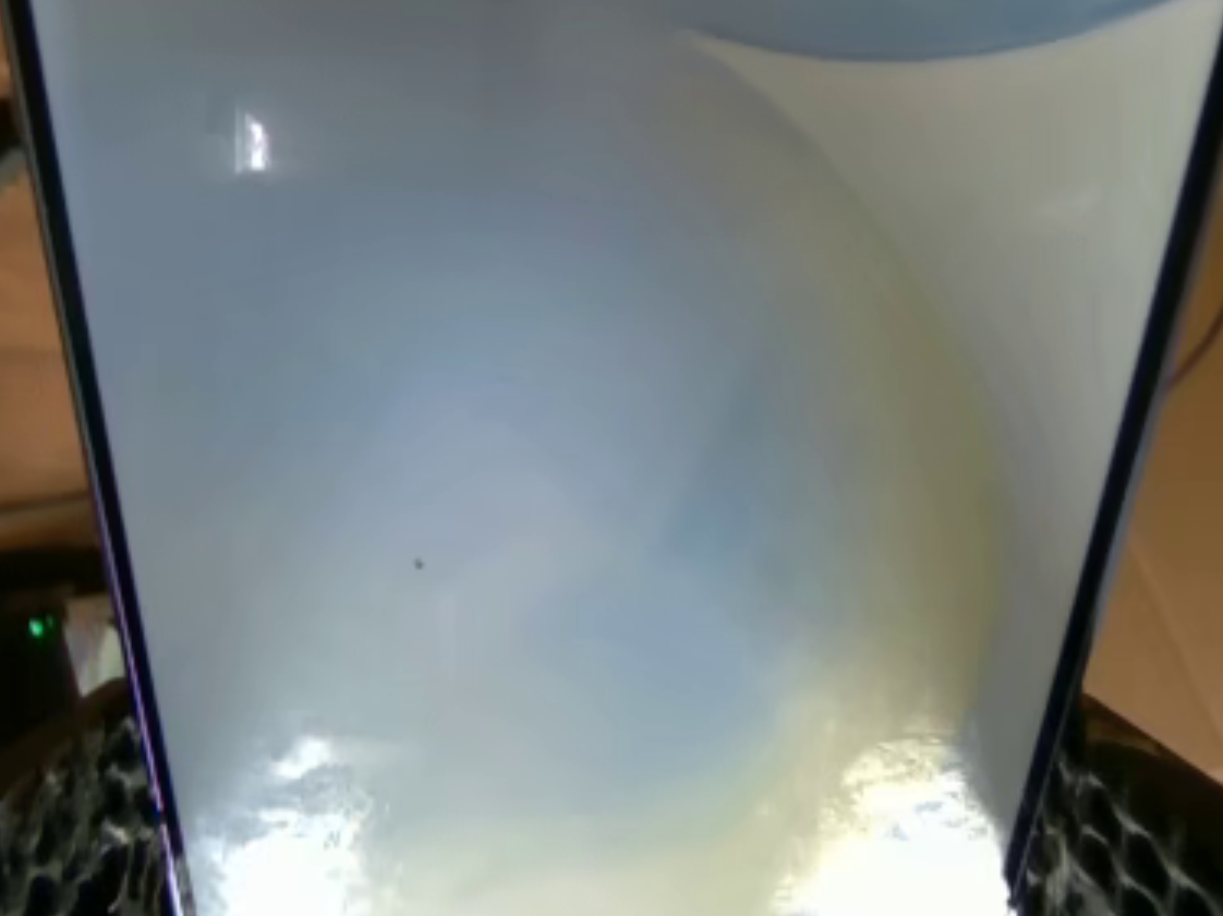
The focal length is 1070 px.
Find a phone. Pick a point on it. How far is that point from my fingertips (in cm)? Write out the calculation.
Where the fingertips would meet: pixel (604, 734), depth ≈ 9.5 cm
Phone: pixel (629, 109), depth ≈ 6.8 cm
Ahead = object depth - fingertip depth = 6.8 - 9.5 = -2.7 cm
Right of the fingertips ≈ 0.2 cm
Down from the fingertips ≈ -4.9 cm
Straight-line distance = √(ahead² + right² + down²) = √((-2.7)² + 0.2² + (-4.9)²) = 5.6 cm
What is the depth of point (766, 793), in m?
0.087
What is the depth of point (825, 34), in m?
0.066
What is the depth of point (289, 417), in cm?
7.5
